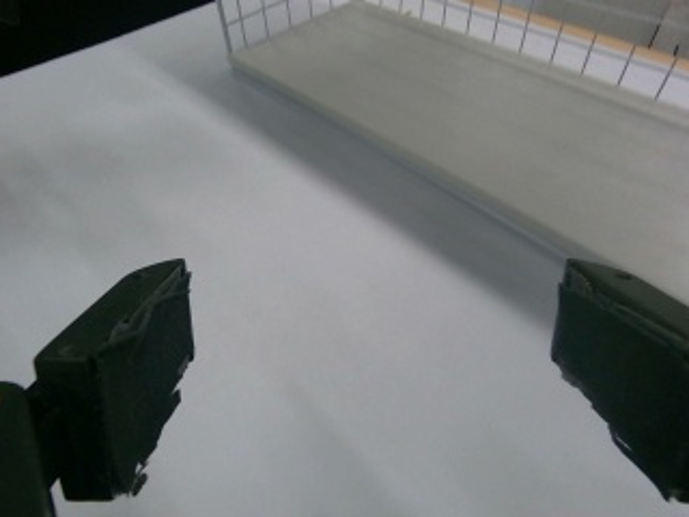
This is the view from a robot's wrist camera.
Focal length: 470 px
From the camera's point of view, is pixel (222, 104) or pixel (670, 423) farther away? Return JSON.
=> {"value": "pixel (222, 104)"}
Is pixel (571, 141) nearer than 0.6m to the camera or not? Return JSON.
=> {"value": true}
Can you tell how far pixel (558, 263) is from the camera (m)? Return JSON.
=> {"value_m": 0.244}
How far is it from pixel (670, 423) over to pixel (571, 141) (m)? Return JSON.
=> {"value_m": 0.257}
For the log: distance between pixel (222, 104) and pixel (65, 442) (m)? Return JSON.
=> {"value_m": 0.339}
